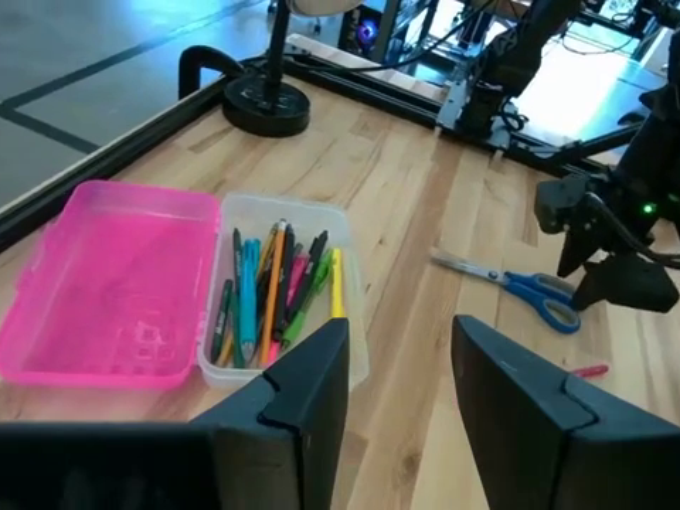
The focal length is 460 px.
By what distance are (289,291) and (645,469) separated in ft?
1.280

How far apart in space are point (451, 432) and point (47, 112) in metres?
2.268

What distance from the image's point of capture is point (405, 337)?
43.8 cm

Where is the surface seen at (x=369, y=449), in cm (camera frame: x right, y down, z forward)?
(2.3, 15.1, 35.2)

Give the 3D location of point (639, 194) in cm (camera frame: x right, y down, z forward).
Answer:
(26.0, -5.2, 38.4)

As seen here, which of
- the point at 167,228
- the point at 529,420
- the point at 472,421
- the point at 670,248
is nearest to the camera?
the point at 529,420

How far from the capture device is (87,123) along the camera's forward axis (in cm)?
203.4

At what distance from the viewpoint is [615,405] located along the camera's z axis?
6.2 centimetres

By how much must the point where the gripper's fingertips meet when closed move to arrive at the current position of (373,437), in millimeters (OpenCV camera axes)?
(11, 124, 252)

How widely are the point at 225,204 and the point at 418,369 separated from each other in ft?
0.806

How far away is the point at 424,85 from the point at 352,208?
42.7 cm

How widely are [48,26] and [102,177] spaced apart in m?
2.742

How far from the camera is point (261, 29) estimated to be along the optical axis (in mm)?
3235

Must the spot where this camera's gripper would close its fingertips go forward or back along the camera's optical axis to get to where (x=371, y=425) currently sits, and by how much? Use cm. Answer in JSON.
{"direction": "forward", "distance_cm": 25.8}

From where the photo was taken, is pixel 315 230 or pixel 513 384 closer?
pixel 513 384

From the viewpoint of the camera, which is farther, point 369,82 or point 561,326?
point 369,82

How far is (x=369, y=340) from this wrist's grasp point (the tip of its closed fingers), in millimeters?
324

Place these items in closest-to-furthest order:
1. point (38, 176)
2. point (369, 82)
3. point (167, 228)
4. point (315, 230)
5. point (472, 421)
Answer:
1. point (472, 421)
2. point (167, 228)
3. point (315, 230)
4. point (369, 82)
5. point (38, 176)

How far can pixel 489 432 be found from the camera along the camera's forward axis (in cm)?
8.1

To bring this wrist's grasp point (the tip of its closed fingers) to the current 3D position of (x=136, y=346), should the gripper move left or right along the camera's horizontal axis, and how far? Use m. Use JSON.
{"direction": "left", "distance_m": 0.177}

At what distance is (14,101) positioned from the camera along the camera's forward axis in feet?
6.679

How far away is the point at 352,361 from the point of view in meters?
0.390

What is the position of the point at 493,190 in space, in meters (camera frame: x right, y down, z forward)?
(0.227, -0.095, 0.668)

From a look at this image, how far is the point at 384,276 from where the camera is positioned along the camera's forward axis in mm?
492

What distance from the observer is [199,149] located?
1.928 feet

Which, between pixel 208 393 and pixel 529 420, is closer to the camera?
pixel 529 420

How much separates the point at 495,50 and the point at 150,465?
759 mm
